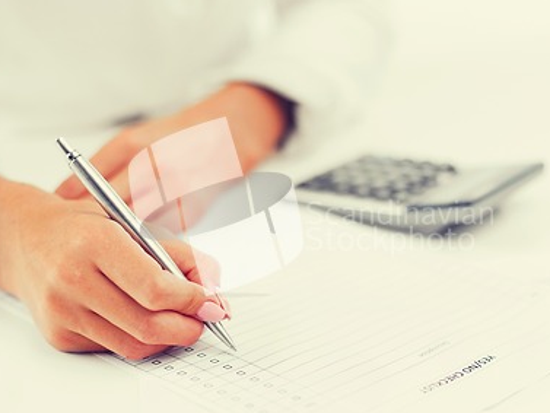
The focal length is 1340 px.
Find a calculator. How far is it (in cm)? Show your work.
Location: (413, 193)
Edge pixels: (296, 193), (541, 170)
Apparent span = sqrt((541 - 296)^2 + (193 - 170)^2) = 246 px
True span: about 13.8 cm
Depth = focal length * true span / apparent span = 1340 * 13.8 / 246 = 75.2 cm
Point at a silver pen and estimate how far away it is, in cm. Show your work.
Location: (129, 222)
Edge pixels: (57, 139), (237, 349)
Apparent span = sqrt((237 - 57)^2 + (349 - 139)^2) = 277 px
True span: about 12.6 cm
Depth = focal length * true span / apparent span = 1340 * 12.6 / 277 = 61.0 cm
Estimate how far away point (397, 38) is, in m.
0.980
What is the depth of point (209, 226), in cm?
69.8
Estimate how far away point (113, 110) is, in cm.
89.2
